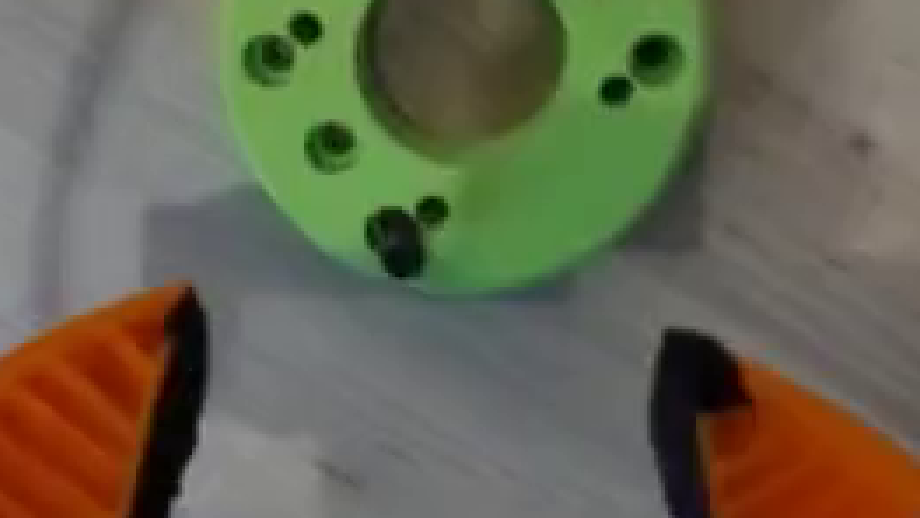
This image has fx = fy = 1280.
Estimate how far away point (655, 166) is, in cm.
23.0
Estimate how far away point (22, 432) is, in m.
0.17
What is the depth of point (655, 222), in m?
0.25
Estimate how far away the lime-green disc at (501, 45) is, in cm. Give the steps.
Actual span ≈ 8.5 cm
Endpoints: (222, 45), (704, 45)
Span in pixels = 704 − 222 = 482 px
Depth = focal length × actual span / span in pixels = 1280 × 8.5 / 482 = 22.6 cm
